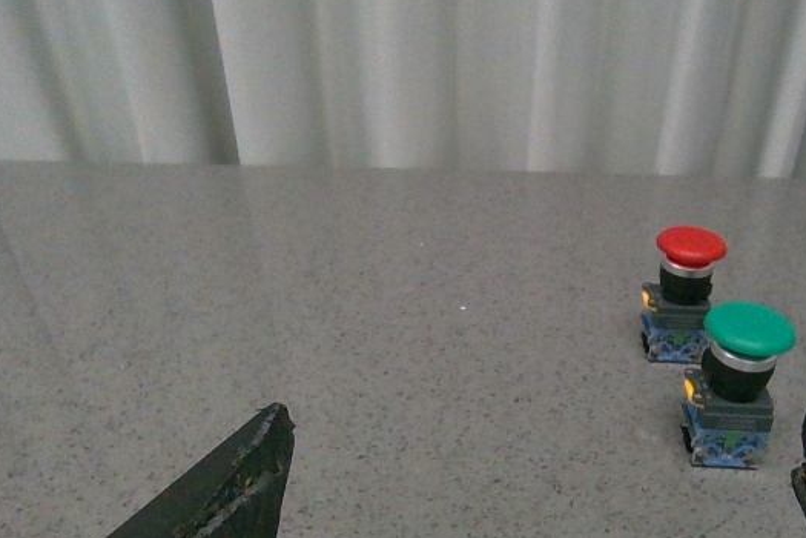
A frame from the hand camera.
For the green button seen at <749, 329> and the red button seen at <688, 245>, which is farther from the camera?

The red button

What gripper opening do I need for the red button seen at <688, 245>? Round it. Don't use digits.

Four centimetres

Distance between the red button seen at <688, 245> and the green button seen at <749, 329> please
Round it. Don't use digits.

Nine centimetres

